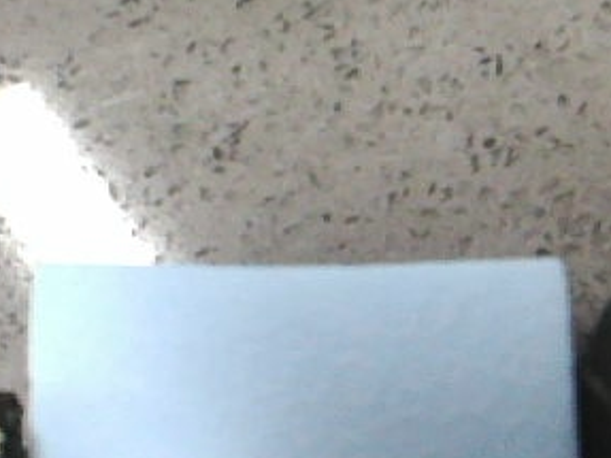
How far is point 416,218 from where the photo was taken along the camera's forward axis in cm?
17.6

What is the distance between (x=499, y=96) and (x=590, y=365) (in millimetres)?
47

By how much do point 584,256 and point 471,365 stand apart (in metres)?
0.08

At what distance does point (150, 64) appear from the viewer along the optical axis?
0.594ft

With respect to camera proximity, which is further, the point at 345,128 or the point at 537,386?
the point at 345,128

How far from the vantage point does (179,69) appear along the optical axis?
7.11 inches

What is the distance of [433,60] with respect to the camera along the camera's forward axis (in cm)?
17.9

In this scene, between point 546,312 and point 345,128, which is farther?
point 345,128

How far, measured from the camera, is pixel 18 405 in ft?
0.36

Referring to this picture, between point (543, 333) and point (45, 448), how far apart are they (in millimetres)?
48

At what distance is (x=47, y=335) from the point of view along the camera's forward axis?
0.10m

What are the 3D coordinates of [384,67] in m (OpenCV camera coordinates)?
(0.014, -0.028, 0.179)

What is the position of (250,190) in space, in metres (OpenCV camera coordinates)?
(-0.009, -0.007, 0.177)

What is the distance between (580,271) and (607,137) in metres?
0.02

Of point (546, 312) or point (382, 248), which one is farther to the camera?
point (382, 248)

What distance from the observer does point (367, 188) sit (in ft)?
0.58

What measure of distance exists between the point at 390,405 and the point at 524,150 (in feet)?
0.29

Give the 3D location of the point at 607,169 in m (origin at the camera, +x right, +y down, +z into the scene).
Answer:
(0.050, -0.010, 0.175)

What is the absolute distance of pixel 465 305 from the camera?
101 mm

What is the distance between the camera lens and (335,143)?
0.583 ft
